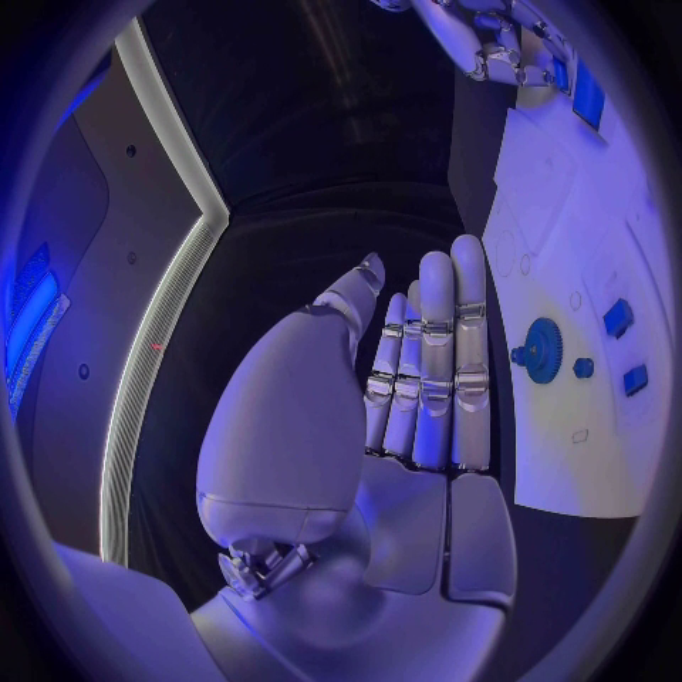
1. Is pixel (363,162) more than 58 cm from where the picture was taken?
yes
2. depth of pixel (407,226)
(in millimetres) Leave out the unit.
802
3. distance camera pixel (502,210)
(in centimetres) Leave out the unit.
22.2
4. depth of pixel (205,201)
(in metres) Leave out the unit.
1.302
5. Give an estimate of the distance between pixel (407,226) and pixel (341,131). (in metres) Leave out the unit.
0.665
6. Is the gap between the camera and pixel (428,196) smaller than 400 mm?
no
